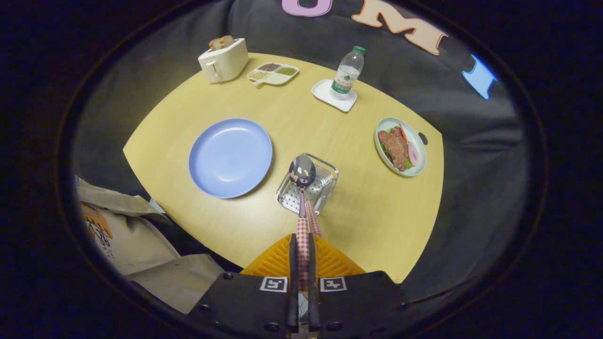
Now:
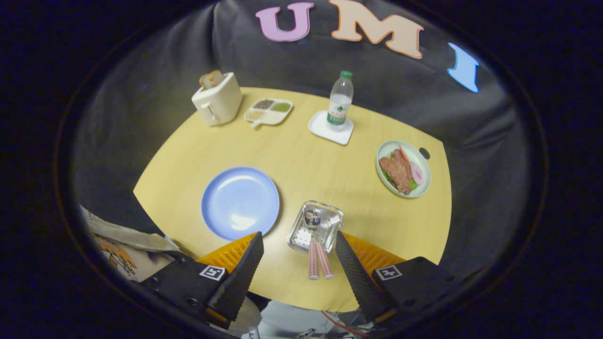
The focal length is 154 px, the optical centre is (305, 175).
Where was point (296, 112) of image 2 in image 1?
[301, 77]
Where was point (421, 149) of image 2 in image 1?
[420, 133]
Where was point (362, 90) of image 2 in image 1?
[371, 69]
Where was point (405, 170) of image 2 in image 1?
[402, 147]
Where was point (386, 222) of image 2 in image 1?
[377, 194]
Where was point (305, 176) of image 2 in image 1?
[302, 135]
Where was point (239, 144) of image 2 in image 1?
[238, 100]
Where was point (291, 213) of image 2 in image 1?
[283, 169]
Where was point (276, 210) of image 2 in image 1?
[267, 164]
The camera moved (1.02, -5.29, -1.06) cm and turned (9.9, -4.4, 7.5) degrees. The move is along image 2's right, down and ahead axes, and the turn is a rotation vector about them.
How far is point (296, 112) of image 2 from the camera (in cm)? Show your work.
In image 1: (301, 77)
Lens distortion: too large to triangulate
Depth by eye ≈ 52.6 cm
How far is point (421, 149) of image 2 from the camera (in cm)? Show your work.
In image 1: (420, 133)
Lens distortion: too large to triangulate
Depth by eye ≈ 46.1 cm
